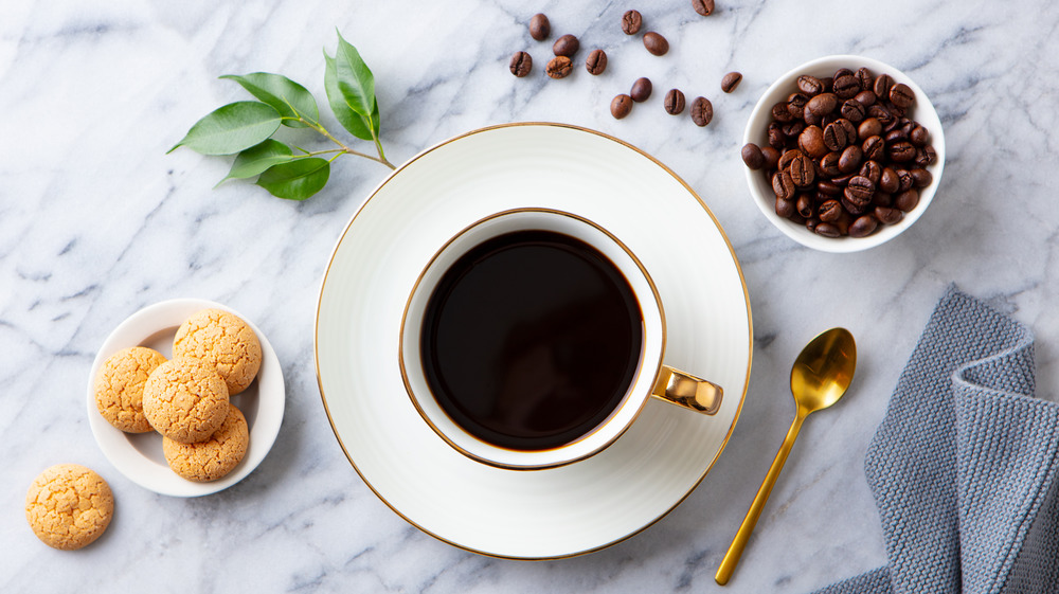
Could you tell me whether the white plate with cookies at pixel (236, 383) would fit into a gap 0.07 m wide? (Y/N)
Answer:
N
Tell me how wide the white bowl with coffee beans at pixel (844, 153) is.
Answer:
I'd put it at 0.092 m.
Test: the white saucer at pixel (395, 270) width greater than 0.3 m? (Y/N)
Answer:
N
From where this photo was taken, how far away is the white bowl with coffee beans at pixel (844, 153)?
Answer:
0.452 m.
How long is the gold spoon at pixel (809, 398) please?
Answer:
It's about 0.139 m long.
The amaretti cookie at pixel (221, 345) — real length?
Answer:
Somewhere around 0.042 m.
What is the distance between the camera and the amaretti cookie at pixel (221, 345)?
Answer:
Close to 0.463 m.
